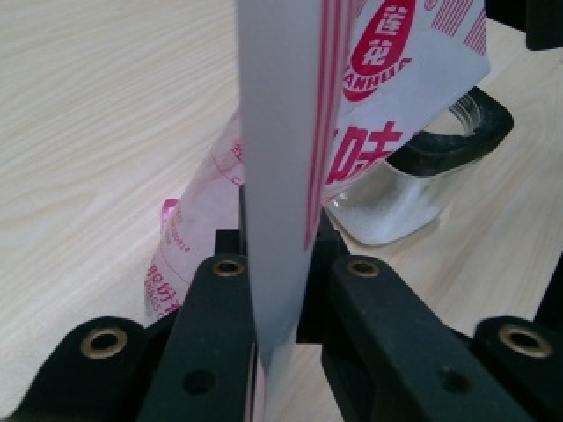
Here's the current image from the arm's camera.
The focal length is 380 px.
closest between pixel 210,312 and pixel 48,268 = pixel 210,312
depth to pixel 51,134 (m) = 0.25
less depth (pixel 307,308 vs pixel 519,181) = pixel 307,308
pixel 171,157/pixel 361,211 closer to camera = pixel 361,211
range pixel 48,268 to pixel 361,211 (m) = 0.18
